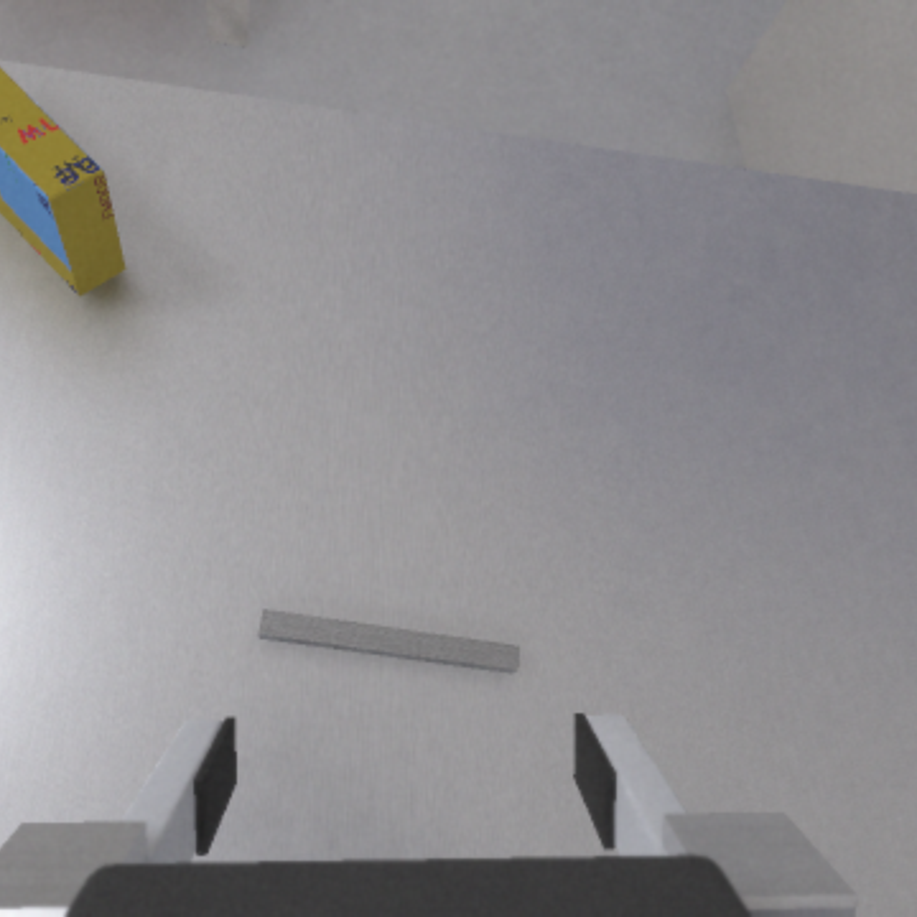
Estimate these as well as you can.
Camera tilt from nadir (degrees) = 28°
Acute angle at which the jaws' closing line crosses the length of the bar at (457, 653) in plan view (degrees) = 7°
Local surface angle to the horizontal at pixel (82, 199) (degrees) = 89°
